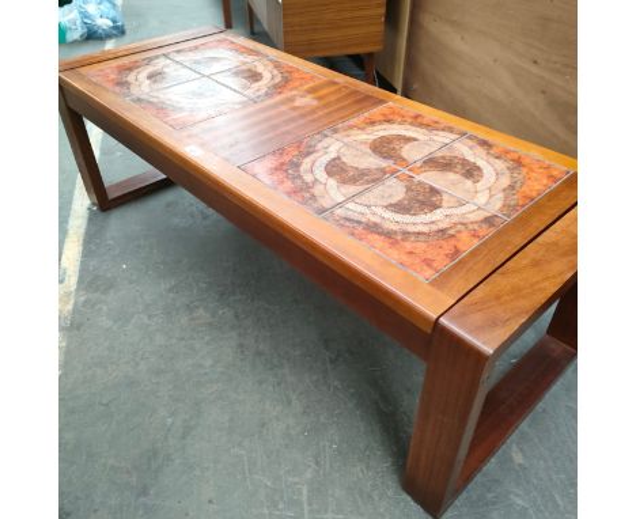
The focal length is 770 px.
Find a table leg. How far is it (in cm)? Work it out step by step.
Position in the image: (93, 167)
Edge pixels: (59, 91), (133, 199)
Apparent size = √((133 - 59)² + (199 - 91)²) = 131 px
True size ≈ 38.0 cm
Depth = focal length × true size / apparent size = 770 × 38.0 / 131 = 223.4 cm
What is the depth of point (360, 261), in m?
1.246
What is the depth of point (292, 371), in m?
1.689
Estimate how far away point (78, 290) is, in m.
1.941
